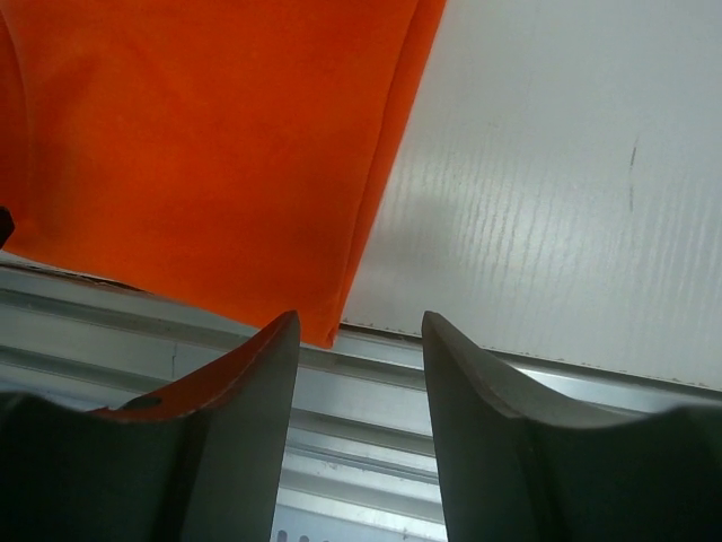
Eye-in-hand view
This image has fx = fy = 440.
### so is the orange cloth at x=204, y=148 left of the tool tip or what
yes

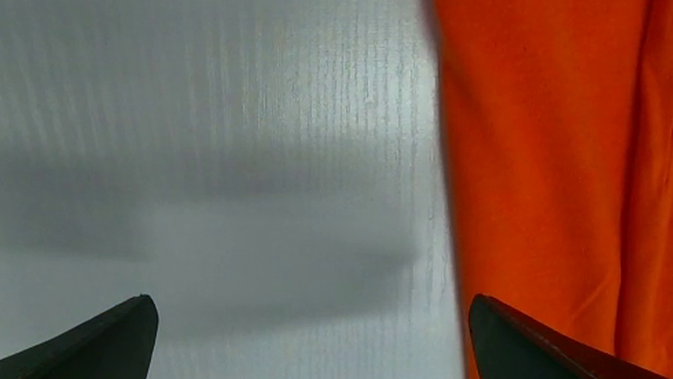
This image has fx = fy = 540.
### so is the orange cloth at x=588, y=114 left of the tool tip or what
no

